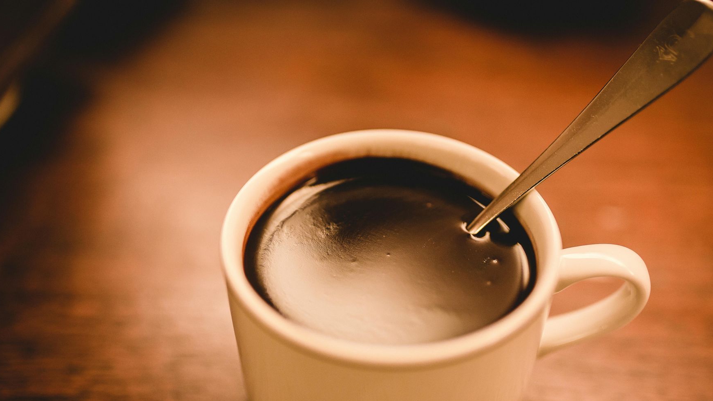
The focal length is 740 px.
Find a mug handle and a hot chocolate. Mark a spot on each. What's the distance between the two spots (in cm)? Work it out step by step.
Mug handle: at (603, 308), depth: about 18.9 cm
Hot chocolate: at (386, 253), depth: about 18.7 cm
Difference in the image plane: about 5.7 cm
Depth difference = 18.9 - 18.7 = 0.2 cm
Total distance = sqrt(difference in the image plane^2 + depth difference^2) = sqrt(5.7^2 + 0.2^2) = 5.7 cm
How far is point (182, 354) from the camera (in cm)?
21.7
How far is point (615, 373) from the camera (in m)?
0.216
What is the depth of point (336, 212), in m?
0.202
